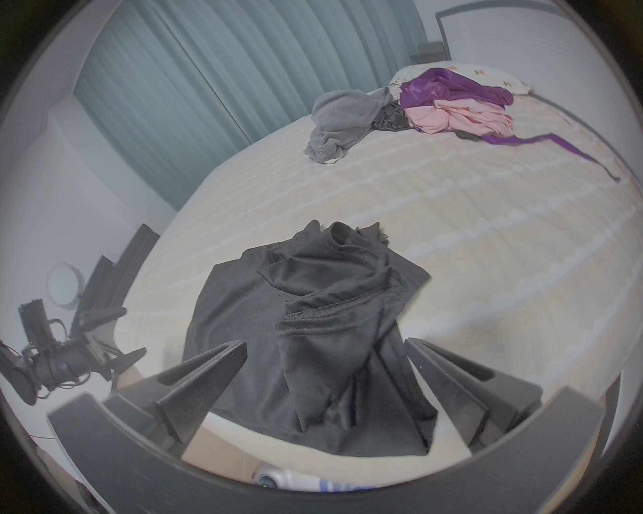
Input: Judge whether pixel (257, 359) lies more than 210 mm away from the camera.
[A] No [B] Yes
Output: A
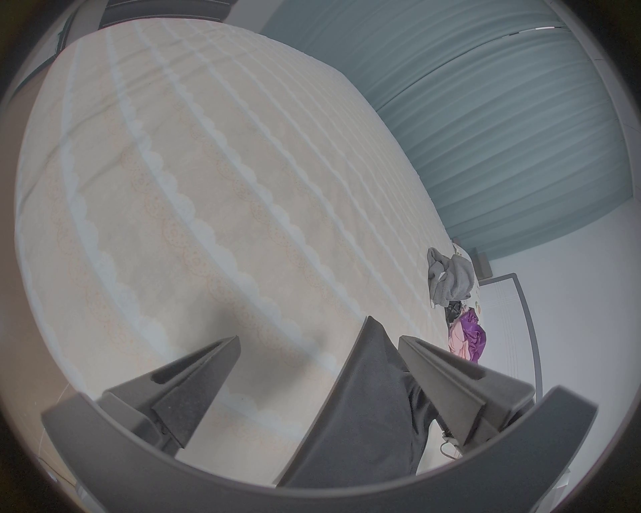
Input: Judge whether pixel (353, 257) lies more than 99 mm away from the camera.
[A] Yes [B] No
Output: A
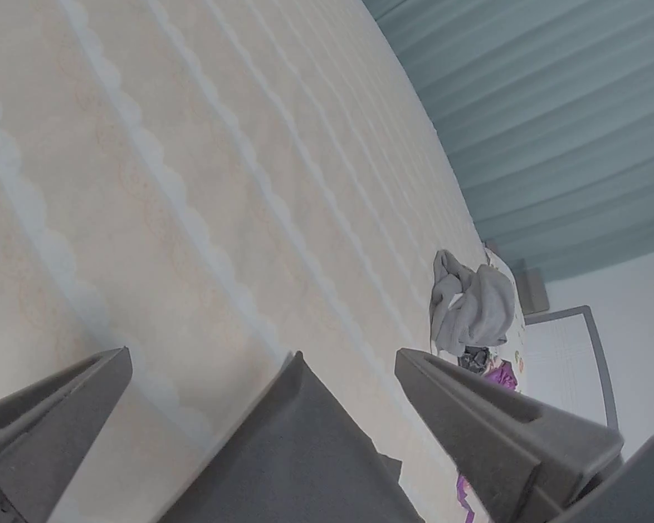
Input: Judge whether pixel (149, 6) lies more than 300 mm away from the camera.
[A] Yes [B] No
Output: B
